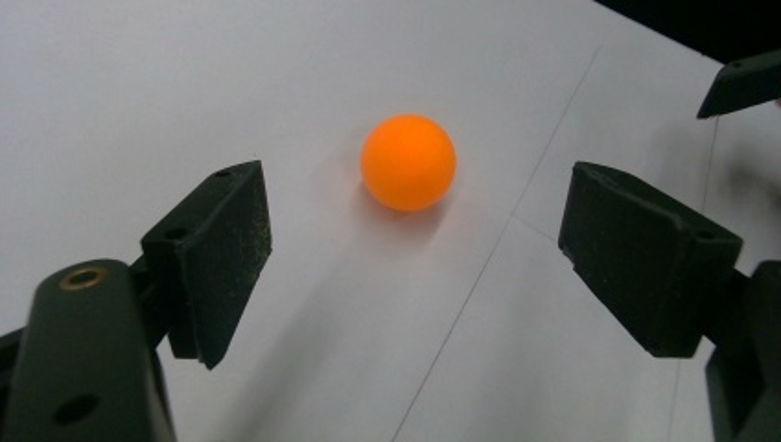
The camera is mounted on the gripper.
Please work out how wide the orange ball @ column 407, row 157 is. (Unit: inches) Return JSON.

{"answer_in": 1.5}

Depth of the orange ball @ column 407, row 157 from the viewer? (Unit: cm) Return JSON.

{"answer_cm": 15.2}

